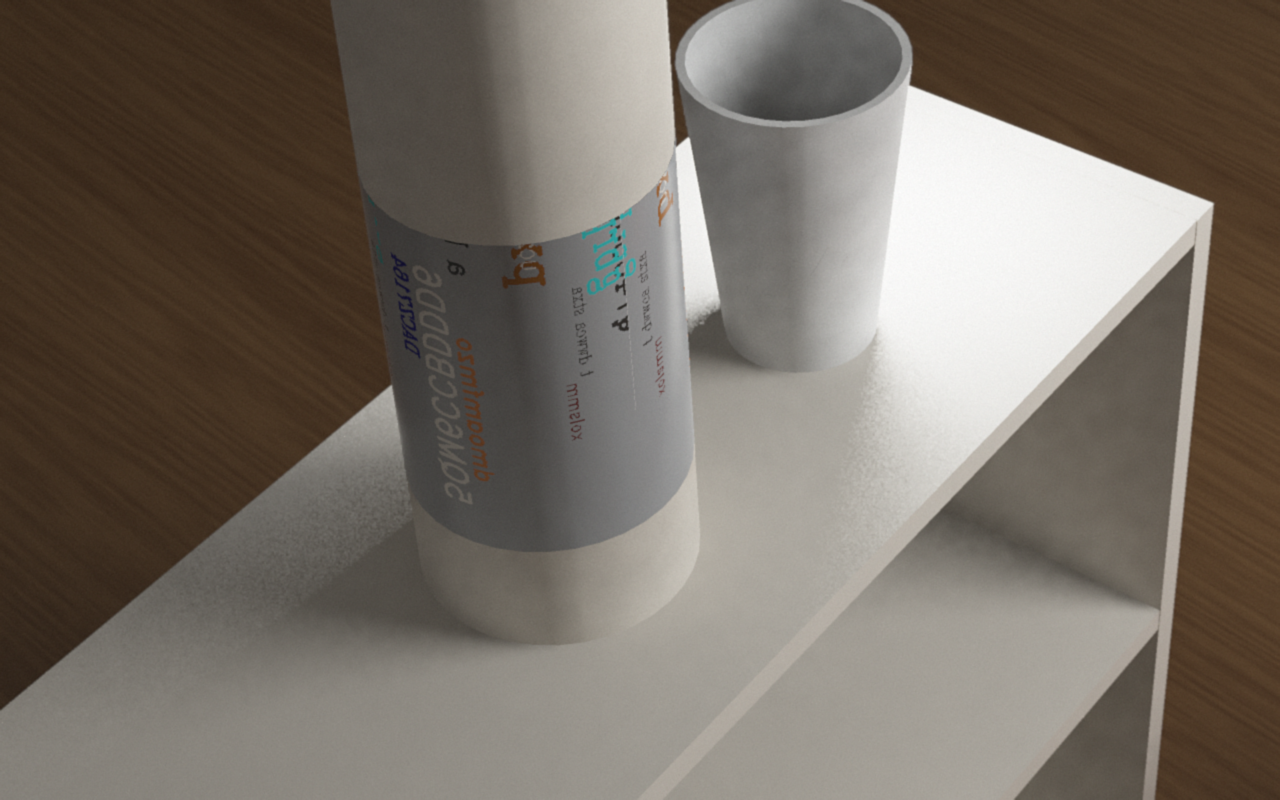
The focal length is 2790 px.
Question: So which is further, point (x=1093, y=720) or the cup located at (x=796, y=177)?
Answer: point (x=1093, y=720)

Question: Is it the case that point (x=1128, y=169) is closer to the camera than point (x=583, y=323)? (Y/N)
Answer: N

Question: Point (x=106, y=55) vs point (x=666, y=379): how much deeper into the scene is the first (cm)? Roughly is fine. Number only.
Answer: 101

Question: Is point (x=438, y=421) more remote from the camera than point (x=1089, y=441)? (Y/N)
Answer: N

